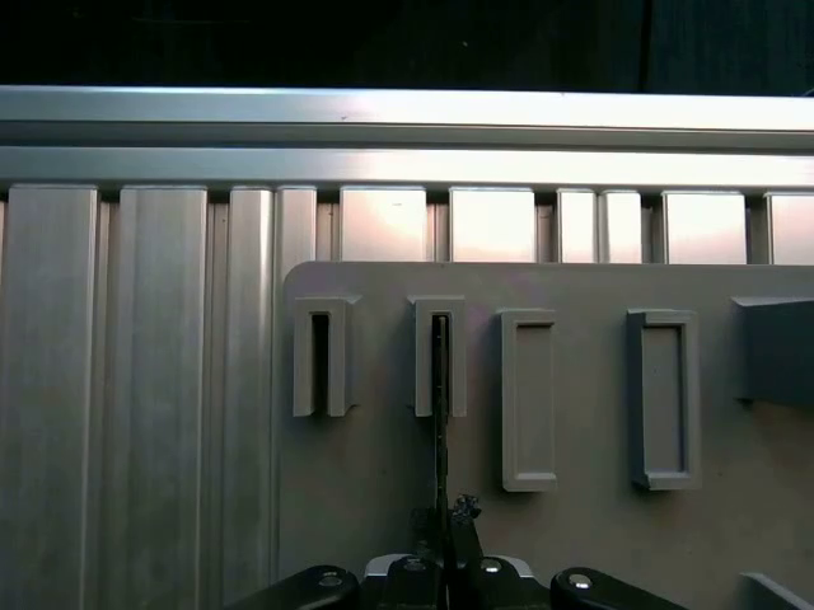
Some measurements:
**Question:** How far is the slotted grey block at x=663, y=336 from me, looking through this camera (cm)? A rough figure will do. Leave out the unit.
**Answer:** 17

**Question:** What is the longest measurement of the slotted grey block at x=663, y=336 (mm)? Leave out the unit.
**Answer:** 58

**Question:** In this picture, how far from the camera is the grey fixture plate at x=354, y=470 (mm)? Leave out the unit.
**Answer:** 171

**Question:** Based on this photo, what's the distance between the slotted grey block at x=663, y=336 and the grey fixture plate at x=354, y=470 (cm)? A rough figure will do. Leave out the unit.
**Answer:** 11

